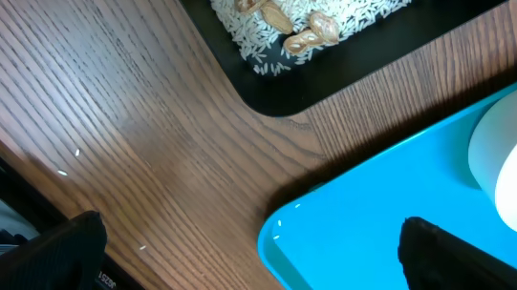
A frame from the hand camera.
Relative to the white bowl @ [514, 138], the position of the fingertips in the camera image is lower.
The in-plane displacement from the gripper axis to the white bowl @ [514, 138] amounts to 16.6 centimetres to the right and 2.5 centimetres down.
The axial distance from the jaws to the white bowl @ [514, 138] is 9.9 centimetres.
